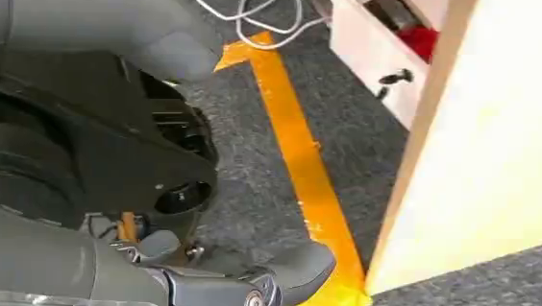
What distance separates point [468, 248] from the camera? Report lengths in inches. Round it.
Relative to the camera, point [468, 248] sits at a depth of 20 inches.

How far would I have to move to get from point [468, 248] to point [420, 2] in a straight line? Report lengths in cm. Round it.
Point [468, 248] and point [420, 2] are 45 centimetres apart.

